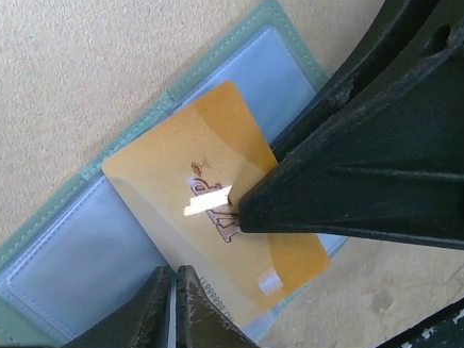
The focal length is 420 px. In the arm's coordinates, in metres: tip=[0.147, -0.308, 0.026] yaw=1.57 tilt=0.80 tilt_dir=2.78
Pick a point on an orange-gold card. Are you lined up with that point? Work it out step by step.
Orange-gold card: at (182, 178)
Where the gripper would land if lowered straight down: (161, 266)
Error right in the picture ~ 0.003 m
Error up in the picture ~ 0.035 m
Picture right, in the arm's axes = (cos(yaw), sin(yaw)) = (cos(1.57), sin(1.57)) = (0.001, 1.000)
Picture up, in the arm's axes = (-sin(yaw), cos(yaw)) = (-1.000, 0.001)
Move = error right * picture right + error up * picture up = 0.003 * (0.001, 1.000) + 0.035 * (-1.000, 0.001) = (-0.035, 0.003) m
Target = tip + move = (0.147, -0.308) + (-0.035, 0.003) = (0.112, -0.305) m
Length of the move = sqrt((-0.035)**2 + 0.003**2) = 0.035 m
Lined up (within 0.02 m)? 0.035 >= 0.02, so no
